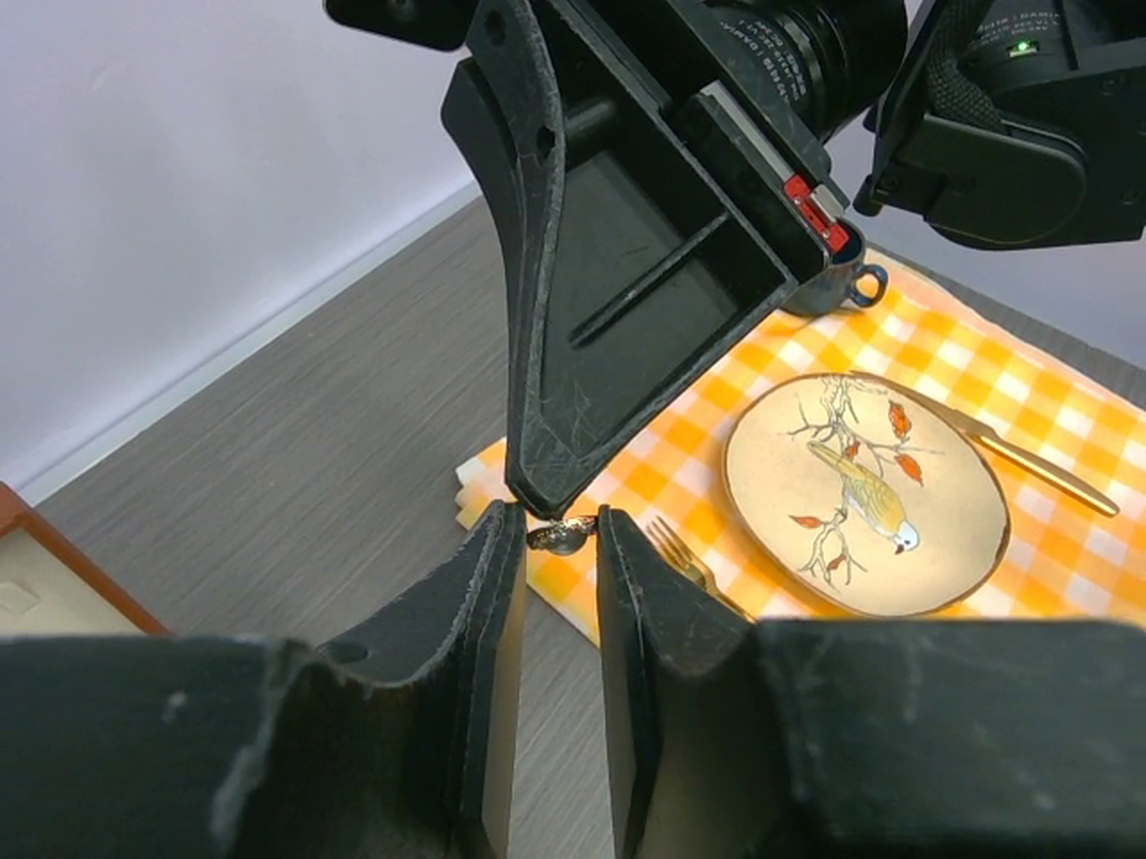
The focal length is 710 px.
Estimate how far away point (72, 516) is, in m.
0.479
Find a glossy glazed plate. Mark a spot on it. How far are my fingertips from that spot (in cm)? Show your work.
Where the fingertips would meet: at (558, 519), depth ≈ 14.9 cm
Glossy glazed plate: at (856, 487), depth ≈ 51.0 cm
Ahead = object depth - fingertip depth = 51.0 - 14.9 = 36.1 cm
Right of the fingertips ≈ 20.9 cm
Down from the fingertips ≈ 2.1 cm
Total distance = √(ahead² + right² + down²) = √(36.1² + 20.9² + 2.1²) = 41.8 cm
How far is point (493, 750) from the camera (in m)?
0.078
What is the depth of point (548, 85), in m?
0.153
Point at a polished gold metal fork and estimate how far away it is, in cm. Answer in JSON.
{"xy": [677, 546], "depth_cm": 48.1}
